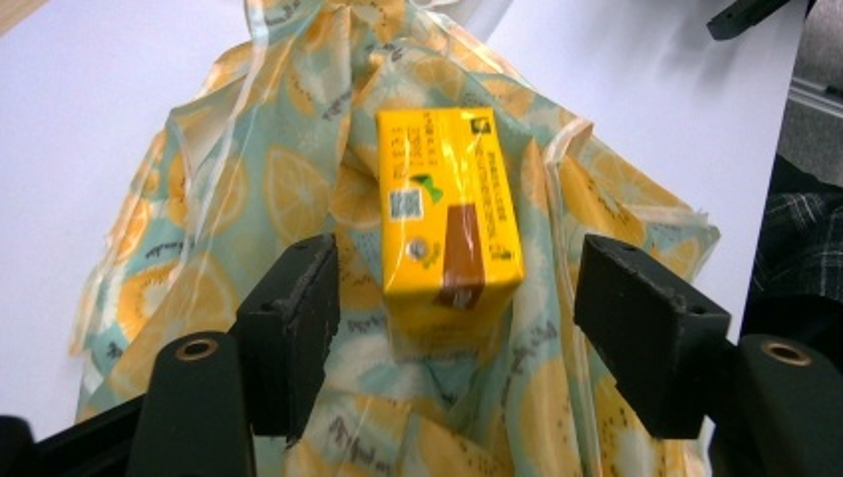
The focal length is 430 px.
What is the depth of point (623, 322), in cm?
8.4
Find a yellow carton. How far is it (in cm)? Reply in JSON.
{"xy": [450, 205], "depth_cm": 14.2}
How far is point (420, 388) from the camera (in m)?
0.199
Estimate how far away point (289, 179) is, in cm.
18.2
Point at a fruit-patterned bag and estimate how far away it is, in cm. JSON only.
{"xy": [249, 199], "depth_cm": 15.8}
